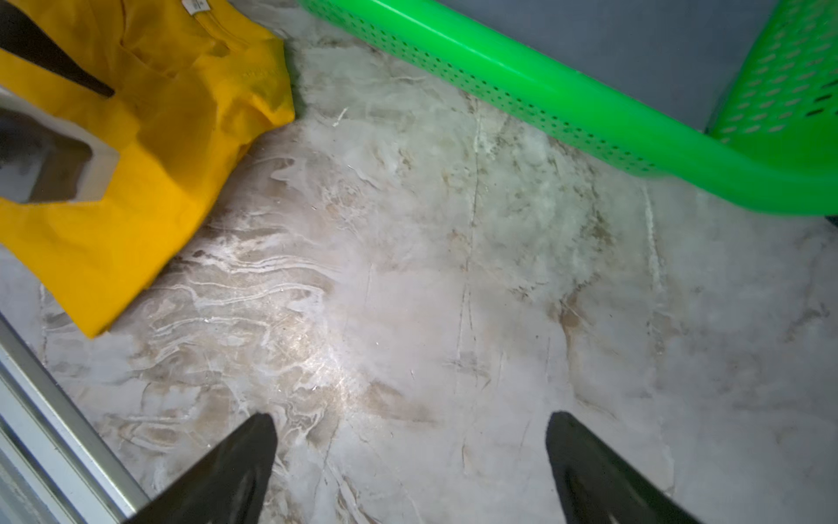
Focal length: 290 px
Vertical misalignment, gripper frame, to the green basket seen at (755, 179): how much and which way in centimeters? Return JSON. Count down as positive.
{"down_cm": -6.4}
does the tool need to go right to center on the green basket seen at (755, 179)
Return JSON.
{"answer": true}
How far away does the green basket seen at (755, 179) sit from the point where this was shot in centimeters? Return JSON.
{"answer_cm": 11.1}
